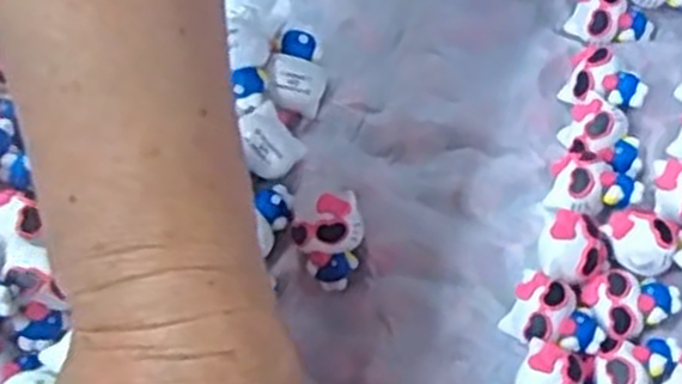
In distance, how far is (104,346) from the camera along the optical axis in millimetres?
256

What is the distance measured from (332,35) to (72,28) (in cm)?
16.8

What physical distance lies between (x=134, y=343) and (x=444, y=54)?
7.67 inches

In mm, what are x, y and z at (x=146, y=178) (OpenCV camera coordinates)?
(-48, -3, 253)

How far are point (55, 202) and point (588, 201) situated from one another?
0.614ft

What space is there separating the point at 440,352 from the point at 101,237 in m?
0.133

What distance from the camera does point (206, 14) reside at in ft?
0.879

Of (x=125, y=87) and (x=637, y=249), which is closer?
(x=125, y=87)

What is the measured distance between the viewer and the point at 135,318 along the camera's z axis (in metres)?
0.254

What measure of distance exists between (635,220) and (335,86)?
132 mm

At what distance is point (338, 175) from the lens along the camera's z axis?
375mm

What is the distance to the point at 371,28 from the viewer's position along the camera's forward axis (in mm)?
410

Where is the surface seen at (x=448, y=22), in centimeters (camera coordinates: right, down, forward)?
(4.5, -7.0, 40.1)

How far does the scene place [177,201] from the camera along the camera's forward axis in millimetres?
255

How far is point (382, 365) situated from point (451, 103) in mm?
112

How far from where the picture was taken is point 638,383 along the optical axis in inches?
12.36

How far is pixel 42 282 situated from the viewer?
1.056 feet

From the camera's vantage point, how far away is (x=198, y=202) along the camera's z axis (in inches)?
10.11

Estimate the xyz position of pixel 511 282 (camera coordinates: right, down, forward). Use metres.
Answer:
(0.063, 0.033, 0.346)
